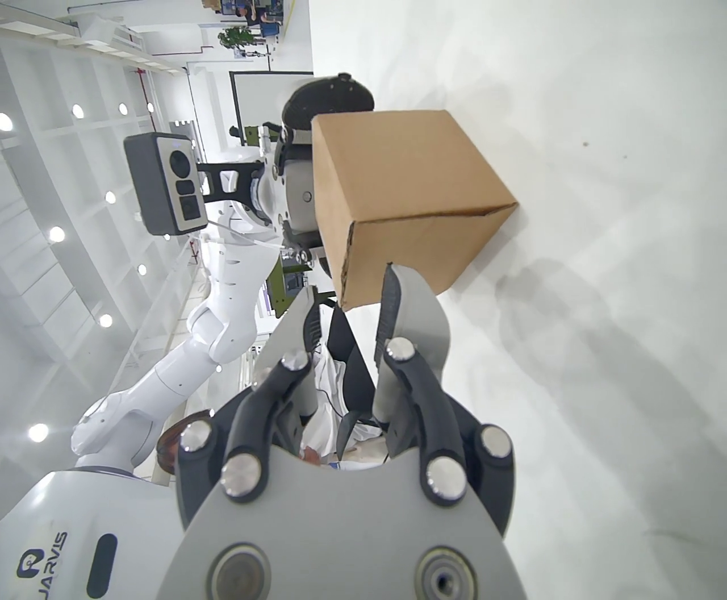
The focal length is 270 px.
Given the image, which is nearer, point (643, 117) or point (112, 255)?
point (643, 117)

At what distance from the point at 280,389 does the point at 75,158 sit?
5.89m

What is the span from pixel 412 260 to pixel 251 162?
19.7cm

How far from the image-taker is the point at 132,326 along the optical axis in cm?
475.1

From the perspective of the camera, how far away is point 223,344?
0.49 metres

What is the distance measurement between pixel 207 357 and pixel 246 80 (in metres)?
1.35

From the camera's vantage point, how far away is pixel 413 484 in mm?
54

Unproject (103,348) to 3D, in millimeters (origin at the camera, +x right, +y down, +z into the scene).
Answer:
(-4136, 994, 4081)

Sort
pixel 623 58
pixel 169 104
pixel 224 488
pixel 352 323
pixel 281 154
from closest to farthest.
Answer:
1. pixel 224 488
2. pixel 623 58
3. pixel 281 154
4. pixel 352 323
5. pixel 169 104

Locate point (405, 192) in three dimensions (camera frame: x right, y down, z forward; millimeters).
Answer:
(20, -41, 117)

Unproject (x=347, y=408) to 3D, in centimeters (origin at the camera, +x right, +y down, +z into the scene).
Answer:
(-3.7, 37.4, 82.3)

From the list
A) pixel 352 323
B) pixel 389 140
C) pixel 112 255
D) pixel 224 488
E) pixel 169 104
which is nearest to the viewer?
pixel 224 488

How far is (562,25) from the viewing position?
85 mm

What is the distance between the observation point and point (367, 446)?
81.2cm

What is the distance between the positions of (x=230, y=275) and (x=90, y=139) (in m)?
5.86

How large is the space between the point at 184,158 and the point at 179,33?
6.51 m

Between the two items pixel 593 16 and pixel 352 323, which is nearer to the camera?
pixel 593 16

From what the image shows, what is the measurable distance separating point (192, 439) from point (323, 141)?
131 millimetres

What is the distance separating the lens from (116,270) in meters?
4.41

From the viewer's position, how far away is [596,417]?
9.9 cm

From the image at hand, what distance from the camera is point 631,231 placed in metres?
0.08

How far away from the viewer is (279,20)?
332.2 centimetres

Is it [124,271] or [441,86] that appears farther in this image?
[124,271]
